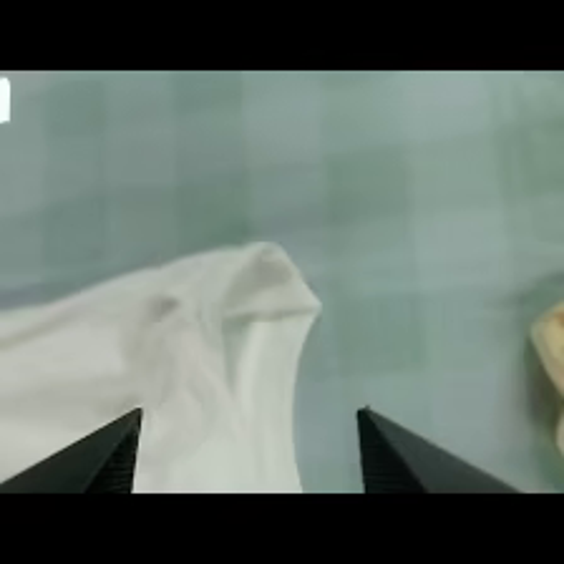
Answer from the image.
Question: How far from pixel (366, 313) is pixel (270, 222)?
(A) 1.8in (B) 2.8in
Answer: (B) 2.8in

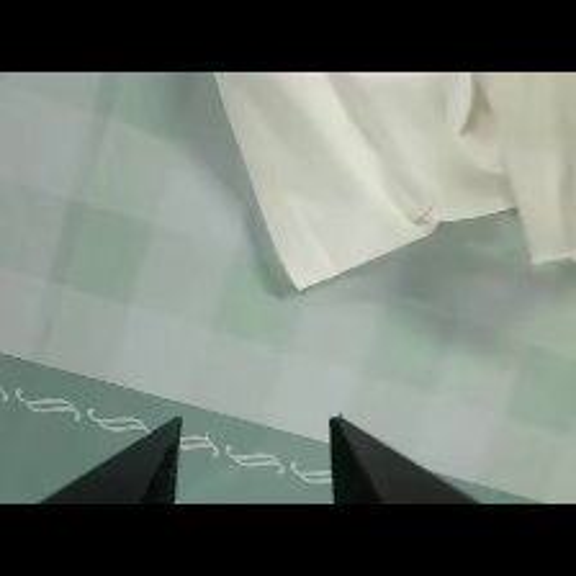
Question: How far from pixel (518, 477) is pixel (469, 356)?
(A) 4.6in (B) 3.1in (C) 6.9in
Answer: (B) 3.1in

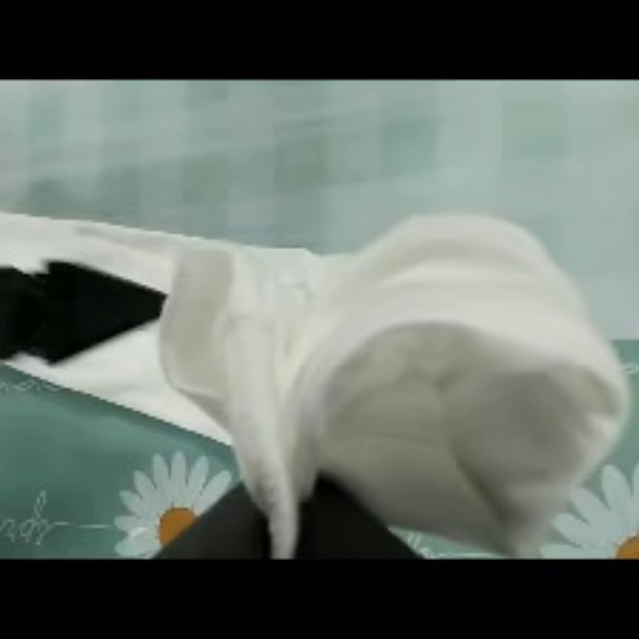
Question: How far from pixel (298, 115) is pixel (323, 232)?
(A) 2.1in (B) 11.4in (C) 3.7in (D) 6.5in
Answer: (C) 3.7in

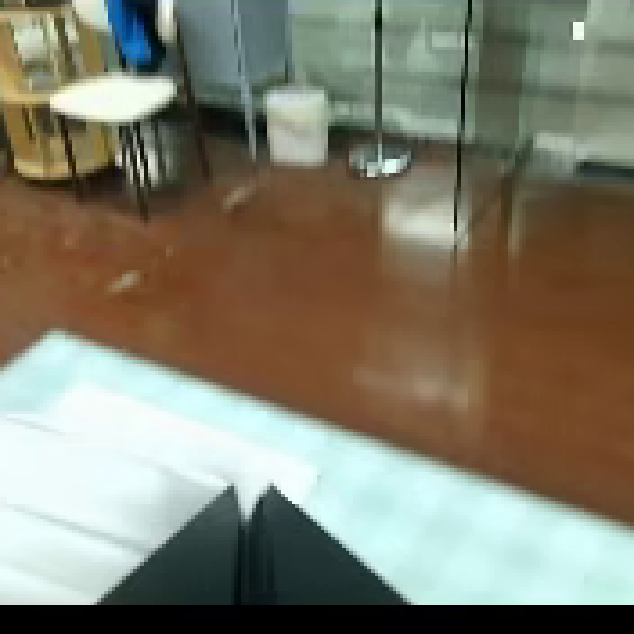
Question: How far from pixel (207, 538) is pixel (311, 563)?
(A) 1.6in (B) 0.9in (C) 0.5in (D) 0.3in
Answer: (B) 0.9in

